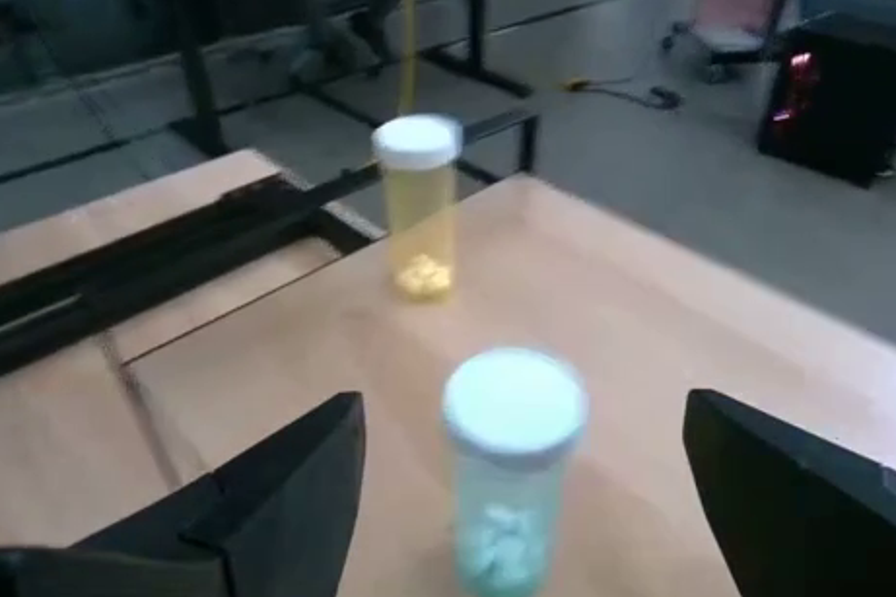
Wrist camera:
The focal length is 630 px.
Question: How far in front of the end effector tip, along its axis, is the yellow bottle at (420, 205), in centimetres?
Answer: 11.8

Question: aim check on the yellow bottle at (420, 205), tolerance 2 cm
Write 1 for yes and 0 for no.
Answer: 0

